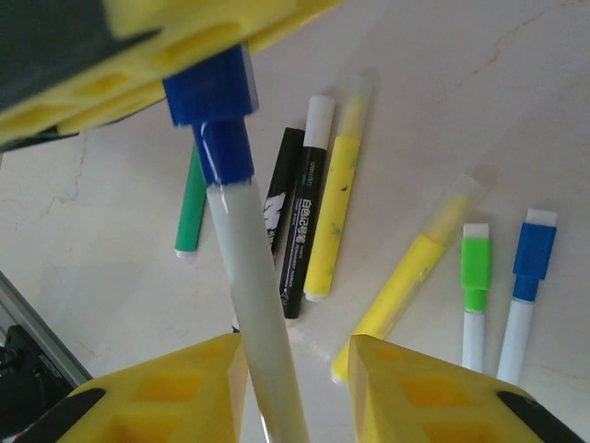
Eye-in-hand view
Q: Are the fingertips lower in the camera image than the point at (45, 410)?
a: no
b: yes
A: a: no
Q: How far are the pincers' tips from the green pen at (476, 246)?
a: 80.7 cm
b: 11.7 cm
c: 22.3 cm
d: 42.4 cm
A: b: 11.7 cm
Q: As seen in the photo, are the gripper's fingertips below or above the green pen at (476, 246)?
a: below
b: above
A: a: below
